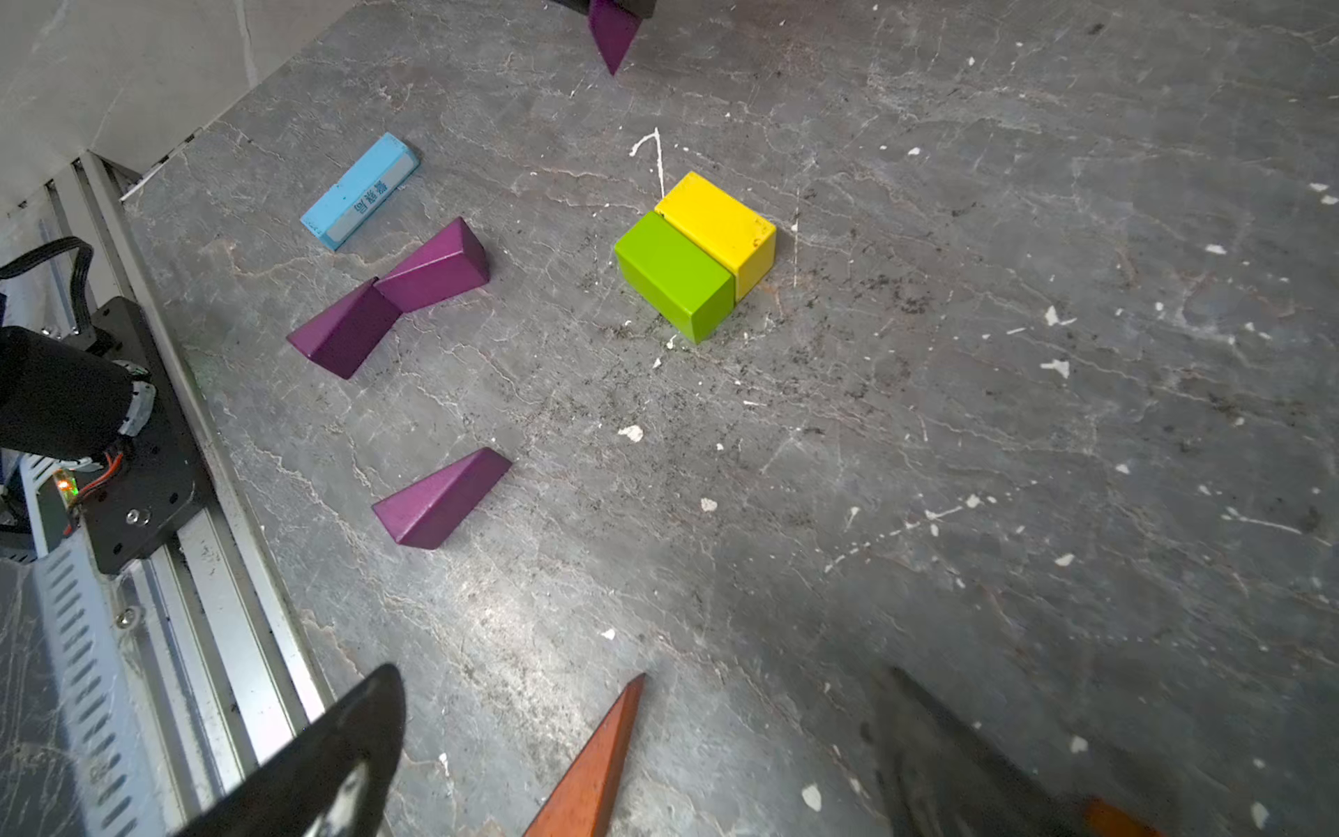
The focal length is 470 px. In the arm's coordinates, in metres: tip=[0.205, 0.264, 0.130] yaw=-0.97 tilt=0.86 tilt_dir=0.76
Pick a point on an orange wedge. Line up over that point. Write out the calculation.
Orange wedge: pixel (591, 775)
Going straight down, the gripper lands at: (698, 653)
Error right in the image: about -0.038 m
Error up in the image: about -0.037 m
Image right, in the arm's axes = (cos(yaw), sin(yaw)) = (cos(-0.97), sin(-0.97)) = (0.565, -0.825)
Image up, in the arm's axes = (-sin(yaw), cos(yaw)) = (0.825, 0.565)
Move = error right * image right + error up * image up = -0.038 * (0.565, -0.825) + (-0.037) * (0.825, 0.565) = (-0.052, 0.010) m
Target = tip + move = (0.205, 0.264) + (-0.052, 0.010) = (0.153, 0.274) m
Distance to move = sqrt((-0.052)^2 + 0.010^2) = 0.053 m
Lined up to begin with (within 0.02 m)? 0.053 >= 0.02, so no
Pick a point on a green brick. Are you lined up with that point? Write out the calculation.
Green brick: pixel (674, 271)
Going straight down, the gripper lands at: (698, 653)
Error right in the image: about -0.004 m
Error up in the image: about 0.163 m
Image right, in the arm's axes = (cos(yaw), sin(yaw)) = (cos(-0.97), sin(-0.97)) = (0.565, -0.825)
Image up, in the arm's axes = (-sin(yaw), cos(yaw)) = (0.825, 0.565)
Move = error right * image right + error up * image up = -0.004 * (0.565, -0.825) + 0.163 * (0.825, 0.565) = (0.132, 0.095) m
Target = tip + move = (0.205, 0.264) + (0.132, 0.095) = (0.337, 0.359) m
Distance to move = sqrt(0.132^2 + 0.095^2) = 0.163 m
Lined up (within 0.02 m)? 0.163 >= 0.02, so no
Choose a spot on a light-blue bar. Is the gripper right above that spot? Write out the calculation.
Light-blue bar: pixel (362, 192)
Going straight down, the gripper lands at: (698, 653)
Error right in the image: about -0.219 m
Error up in the image: about 0.265 m
Image right, in the arm's axes = (cos(yaw), sin(yaw)) = (cos(-0.97), sin(-0.97)) = (0.565, -0.825)
Image up, in the arm's axes = (-sin(yaw), cos(yaw)) = (0.825, 0.565)
Move = error right * image right + error up * image up = -0.219 * (0.565, -0.825) + 0.265 * (0.825, 0.565) = (0.095, 0.330) m
Target = tip + move = (0.205, 0.264) + (0.095, 0.330) = (0.300, 0.594) m
Distance to move = sqrt(0.095^2 + 0.330^2) = 0.343 m
Lined up (within 0.02 m)? 0.343 >= 0.02, so no
